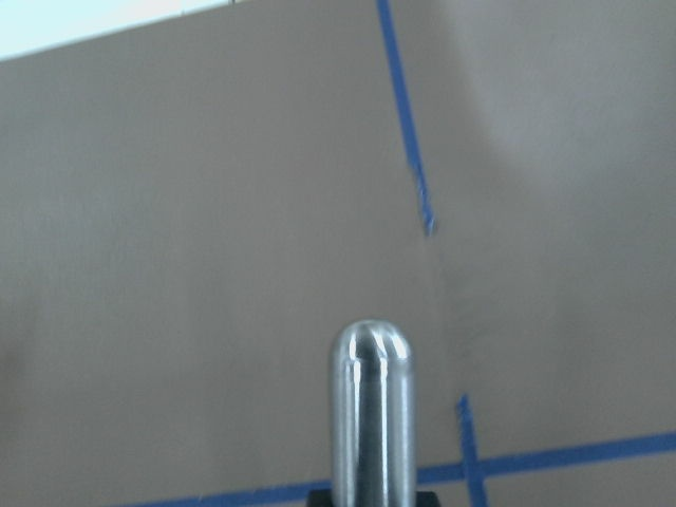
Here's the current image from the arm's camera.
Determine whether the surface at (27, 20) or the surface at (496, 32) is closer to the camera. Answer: Should be the surface at (496, 32).
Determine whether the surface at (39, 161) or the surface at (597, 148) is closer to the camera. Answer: Should be the surface at (597, 148).
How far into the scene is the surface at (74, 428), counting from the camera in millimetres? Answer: That's 335 millimetres.
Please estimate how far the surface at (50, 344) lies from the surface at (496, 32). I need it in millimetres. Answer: 417 millimetres or so.
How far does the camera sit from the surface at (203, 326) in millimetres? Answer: Around 345 millimetres.
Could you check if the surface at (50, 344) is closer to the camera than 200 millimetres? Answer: No.
